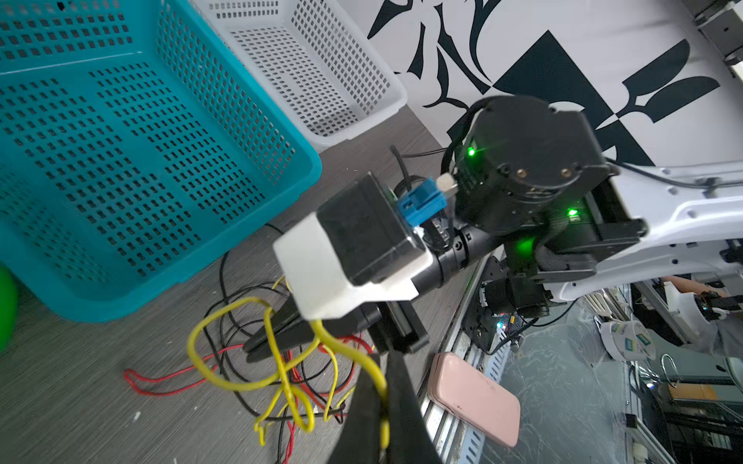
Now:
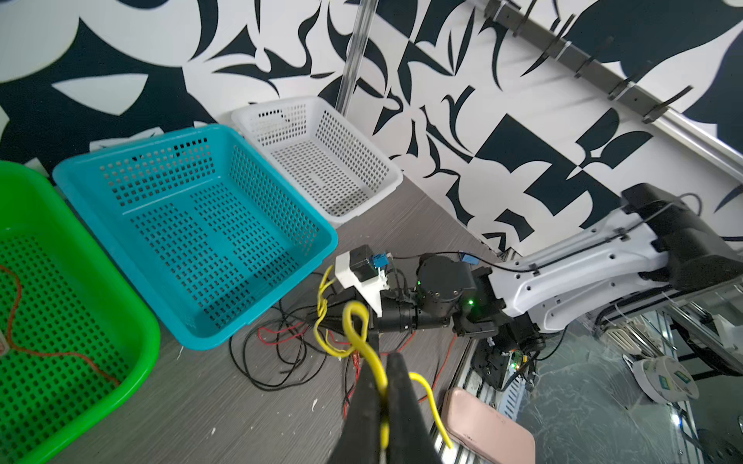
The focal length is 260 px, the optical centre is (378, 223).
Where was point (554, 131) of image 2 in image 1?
[601, 64]
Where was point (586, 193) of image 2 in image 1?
[613, 149]
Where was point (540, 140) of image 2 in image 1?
[580, 73]
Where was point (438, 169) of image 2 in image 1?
[443, 98]
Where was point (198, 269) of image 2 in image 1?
[107, 188]
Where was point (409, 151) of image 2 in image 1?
[411, 68]
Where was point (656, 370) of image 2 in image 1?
[624, 333]
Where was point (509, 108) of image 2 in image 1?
[553, 24]
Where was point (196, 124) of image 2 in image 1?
out of view
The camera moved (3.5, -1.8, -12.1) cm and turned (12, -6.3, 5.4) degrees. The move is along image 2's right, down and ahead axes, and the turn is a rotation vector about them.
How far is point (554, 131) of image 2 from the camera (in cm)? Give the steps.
In image 1: (601, 64)
Lens distortion: small, but non-square pixels can throw off triangulation
Depth by eye ≈ 62.1 cm
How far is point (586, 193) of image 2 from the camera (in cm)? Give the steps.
In image 1: (613, 149)
Lens distortion: small
With the camera's turn undone = (613, 149) rotated by (-12, 6.3, -5.4) degrees = (651, 176)
Parallax in x = 651 − 586 = 65 px
Pixels from centre = 651 − 378 = 273 px
Depth = (focal length × move right − pixels from centre × move ahead) ÷ parallax = (260 × 3.5 − 273 × (-12.1)) ÷ 65 = (910 − (-3303.3)) ÷ 65 = 4213.3 ÷ 65 = 64.8 cm
